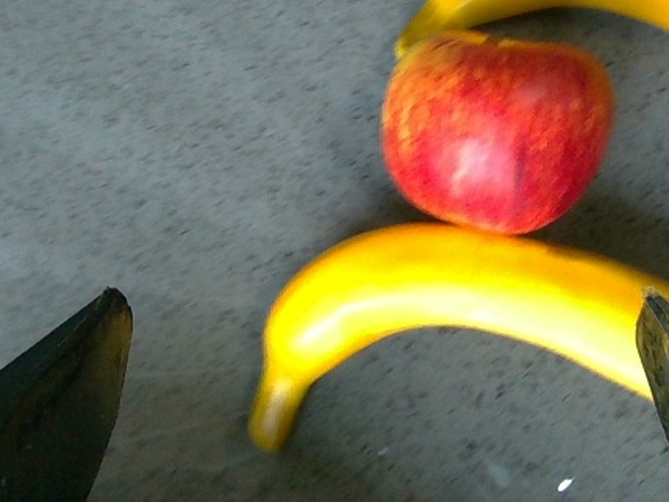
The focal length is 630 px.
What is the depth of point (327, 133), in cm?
27.9
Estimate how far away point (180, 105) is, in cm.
30.6
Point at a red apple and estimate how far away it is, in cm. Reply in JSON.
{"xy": [497, 124], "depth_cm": 18.3}
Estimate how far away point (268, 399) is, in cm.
24.0
